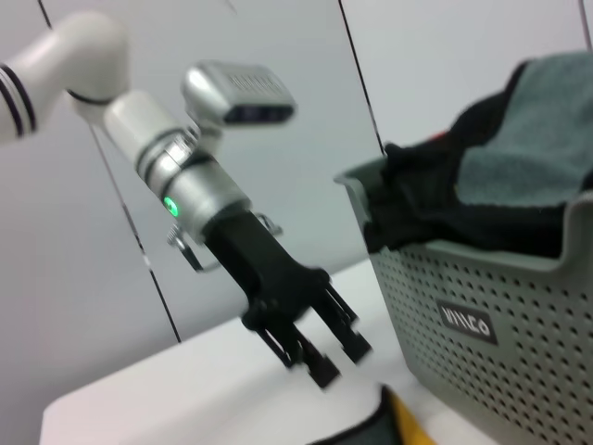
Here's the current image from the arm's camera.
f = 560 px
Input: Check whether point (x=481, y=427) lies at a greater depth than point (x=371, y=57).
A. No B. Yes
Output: A
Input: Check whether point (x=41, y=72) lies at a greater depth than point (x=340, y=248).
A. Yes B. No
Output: B
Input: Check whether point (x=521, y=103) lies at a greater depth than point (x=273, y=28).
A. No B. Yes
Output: A
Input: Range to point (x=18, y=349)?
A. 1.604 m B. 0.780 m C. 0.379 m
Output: B
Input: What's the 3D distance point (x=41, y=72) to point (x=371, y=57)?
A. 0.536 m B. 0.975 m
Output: A
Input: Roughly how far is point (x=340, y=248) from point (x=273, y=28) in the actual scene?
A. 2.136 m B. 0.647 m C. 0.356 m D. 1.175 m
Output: C
